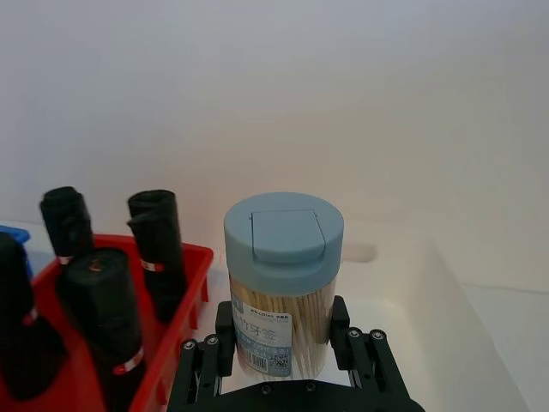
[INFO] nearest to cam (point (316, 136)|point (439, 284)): point (439, 284)
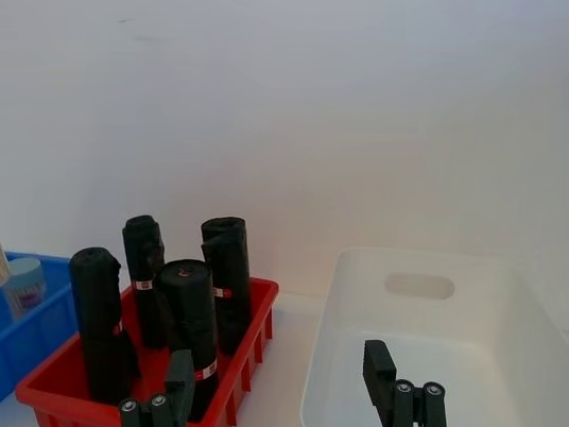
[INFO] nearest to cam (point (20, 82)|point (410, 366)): point (410, 366)
